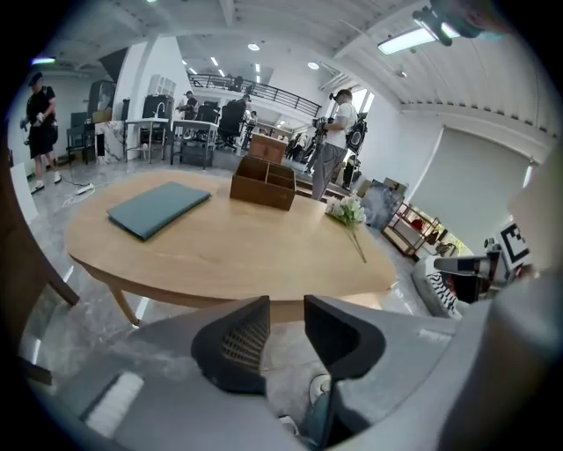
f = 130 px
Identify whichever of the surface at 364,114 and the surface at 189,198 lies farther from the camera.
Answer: The surface at 364,114
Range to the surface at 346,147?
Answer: Approx. 1.24 metres
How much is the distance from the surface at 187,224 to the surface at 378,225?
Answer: Approx. 2.70 metres
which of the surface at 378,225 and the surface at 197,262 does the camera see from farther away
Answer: The surface at 378,225
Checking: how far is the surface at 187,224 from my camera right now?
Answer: Approx. 0.23 metres
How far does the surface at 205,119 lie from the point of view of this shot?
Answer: Approx. 2.07 metres
